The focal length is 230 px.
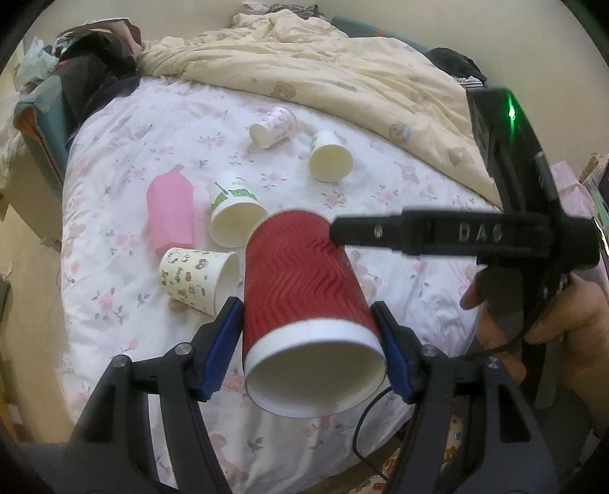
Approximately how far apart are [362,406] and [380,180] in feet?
1.167

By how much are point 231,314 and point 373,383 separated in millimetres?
72

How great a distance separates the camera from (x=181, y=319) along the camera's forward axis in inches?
8.65

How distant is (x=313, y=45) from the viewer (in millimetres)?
697

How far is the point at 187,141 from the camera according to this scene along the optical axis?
38.0 centimetres

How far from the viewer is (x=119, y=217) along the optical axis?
259 millimetres

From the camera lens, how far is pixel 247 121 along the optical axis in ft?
1.460

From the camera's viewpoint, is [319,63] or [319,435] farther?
[319,63]

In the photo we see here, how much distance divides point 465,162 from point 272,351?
542mm

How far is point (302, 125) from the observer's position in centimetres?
44.7

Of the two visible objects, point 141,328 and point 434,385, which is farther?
point 141,328

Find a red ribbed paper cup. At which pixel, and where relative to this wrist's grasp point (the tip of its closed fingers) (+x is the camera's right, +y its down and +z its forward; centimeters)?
(304, 288), offset (0.0, -1.5, -3.1)

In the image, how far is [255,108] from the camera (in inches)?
18.79

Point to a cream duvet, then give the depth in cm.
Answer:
[324,64], 54.5 cm

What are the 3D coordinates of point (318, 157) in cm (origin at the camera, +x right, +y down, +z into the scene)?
(2.0, -13.5, 34.6)

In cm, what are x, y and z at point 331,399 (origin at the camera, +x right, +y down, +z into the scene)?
(1.2, 7.5, 9.5)

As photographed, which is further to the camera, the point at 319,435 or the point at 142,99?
the point at 142,99

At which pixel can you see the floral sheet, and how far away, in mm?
[381,197], 377 mm

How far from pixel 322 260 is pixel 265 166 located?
1.011 ft

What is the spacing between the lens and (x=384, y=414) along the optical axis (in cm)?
19.8
